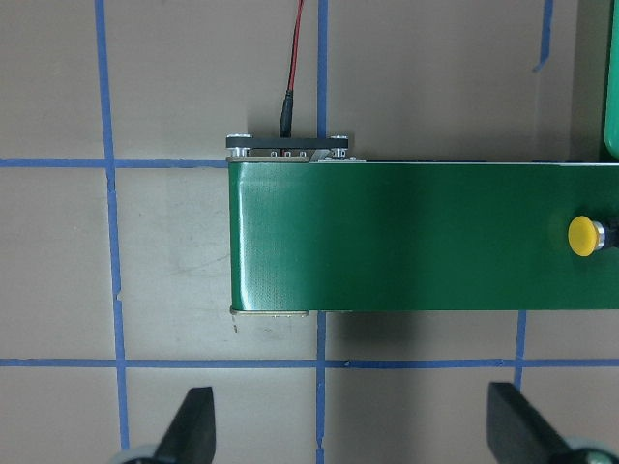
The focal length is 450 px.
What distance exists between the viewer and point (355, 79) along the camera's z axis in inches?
19.51

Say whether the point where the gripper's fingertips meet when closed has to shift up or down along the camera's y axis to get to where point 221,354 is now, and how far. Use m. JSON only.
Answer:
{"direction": "down", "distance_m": 0.088}

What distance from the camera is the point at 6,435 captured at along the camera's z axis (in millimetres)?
553

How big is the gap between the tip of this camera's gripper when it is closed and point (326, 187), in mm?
298

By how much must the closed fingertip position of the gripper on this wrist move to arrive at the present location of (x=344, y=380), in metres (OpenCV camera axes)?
(0.027, 0.121, 0.387)

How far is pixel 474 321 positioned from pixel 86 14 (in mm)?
558

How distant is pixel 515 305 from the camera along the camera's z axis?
0.46 meters

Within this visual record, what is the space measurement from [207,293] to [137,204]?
0.13 meters

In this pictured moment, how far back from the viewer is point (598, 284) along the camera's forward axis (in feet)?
1.50

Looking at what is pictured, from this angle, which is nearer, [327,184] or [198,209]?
[327,184]

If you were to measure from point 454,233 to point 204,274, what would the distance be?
0.28 m

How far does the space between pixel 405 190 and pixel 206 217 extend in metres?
0.23

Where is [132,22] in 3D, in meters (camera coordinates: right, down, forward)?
(-0.194, -0.228, 0.483)

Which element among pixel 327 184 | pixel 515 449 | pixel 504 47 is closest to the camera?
pixel 515 449

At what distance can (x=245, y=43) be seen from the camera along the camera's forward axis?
0.49 meters

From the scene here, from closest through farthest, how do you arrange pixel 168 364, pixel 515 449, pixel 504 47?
pixel 515 449
pixel 504 47
pixel 168 364

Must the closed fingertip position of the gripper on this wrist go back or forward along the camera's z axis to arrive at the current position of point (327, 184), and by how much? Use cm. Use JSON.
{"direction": "forward", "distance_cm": 27.9}

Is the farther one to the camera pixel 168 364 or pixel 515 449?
pixel 168 364

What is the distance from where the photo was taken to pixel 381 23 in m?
0.49

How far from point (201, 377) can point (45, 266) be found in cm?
22.4

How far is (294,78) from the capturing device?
0.49 m

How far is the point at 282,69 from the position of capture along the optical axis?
0.49 m

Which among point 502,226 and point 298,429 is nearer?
point 502,226

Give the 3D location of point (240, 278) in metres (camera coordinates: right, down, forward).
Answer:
(-0.072, 0.045, 0.451)

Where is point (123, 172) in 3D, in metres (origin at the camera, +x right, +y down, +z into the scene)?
(-0.213, -0.069, 0.507)

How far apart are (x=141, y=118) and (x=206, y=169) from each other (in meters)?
0.09

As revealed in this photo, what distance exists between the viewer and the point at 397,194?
0.44 metres
